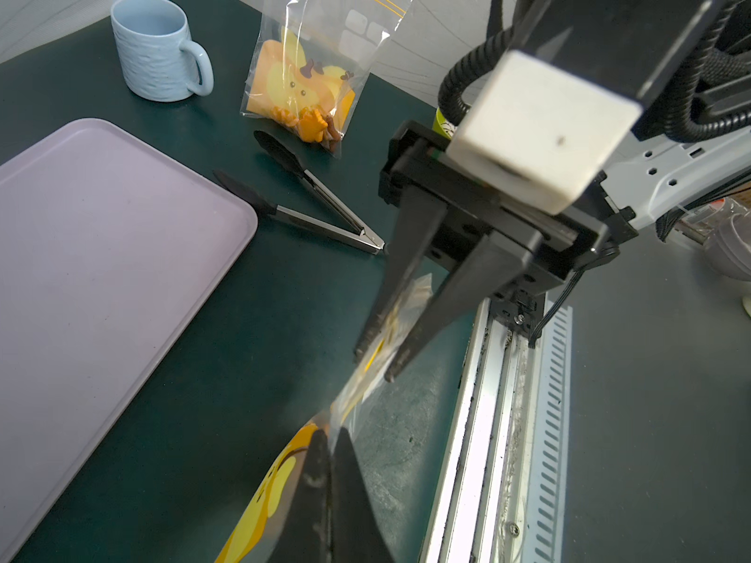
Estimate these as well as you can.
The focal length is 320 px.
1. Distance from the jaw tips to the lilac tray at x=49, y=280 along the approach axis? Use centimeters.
Roughly 21.5 cm
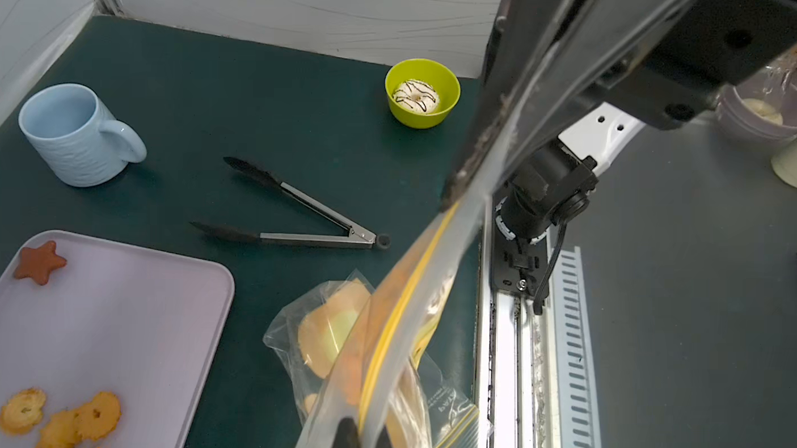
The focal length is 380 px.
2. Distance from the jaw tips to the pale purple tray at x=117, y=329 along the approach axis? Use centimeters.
Roughly 27.3 cm
